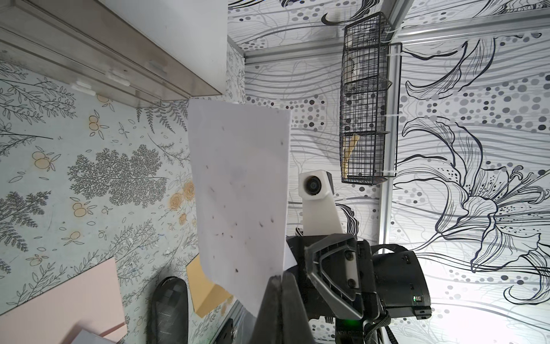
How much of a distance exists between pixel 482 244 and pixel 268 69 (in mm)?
827

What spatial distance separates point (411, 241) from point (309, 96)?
542 millimetres

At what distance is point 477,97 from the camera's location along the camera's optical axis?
0.529 meters

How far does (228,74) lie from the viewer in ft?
1.722

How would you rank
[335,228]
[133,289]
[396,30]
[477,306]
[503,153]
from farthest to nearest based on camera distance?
[477,306]
[503,153]
[396,30]
[133,289]
[335,228]

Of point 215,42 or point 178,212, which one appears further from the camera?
point 178,212

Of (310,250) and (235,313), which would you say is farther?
(235,313)

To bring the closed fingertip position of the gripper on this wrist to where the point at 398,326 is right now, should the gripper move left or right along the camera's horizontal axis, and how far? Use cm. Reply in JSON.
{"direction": "right", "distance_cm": 4.3}

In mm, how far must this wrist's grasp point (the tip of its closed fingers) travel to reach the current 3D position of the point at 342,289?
95

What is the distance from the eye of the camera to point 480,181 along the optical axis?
548 millimetres

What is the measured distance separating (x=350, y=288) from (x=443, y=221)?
0.605 m

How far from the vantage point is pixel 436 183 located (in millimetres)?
577

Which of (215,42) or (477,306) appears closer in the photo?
(215,42)

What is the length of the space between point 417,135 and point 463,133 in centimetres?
11.4

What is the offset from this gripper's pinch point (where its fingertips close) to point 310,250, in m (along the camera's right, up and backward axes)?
(0.022, -0.001, -0.042)

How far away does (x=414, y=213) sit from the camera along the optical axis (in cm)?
60.1

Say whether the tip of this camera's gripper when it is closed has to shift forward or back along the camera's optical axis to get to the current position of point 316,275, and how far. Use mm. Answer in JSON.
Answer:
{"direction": "forward", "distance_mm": 37}

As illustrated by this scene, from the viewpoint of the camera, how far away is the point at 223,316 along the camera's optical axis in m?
0.539

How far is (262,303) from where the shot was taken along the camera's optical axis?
0.072 m

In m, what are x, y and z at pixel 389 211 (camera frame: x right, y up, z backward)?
(0.344, -0.112, -0.602)

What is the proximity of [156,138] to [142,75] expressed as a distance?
0.475 ft

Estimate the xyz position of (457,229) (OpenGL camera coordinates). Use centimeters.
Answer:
(53.4, -15.7, -57.5)

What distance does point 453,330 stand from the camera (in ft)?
1.999

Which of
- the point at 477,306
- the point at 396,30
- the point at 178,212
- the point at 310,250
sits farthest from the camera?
the point at 477,306

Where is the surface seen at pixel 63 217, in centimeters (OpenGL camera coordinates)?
(-23.3, -4.5, -21.0)

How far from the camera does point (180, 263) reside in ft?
1.232

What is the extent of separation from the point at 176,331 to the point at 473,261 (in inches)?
30.91
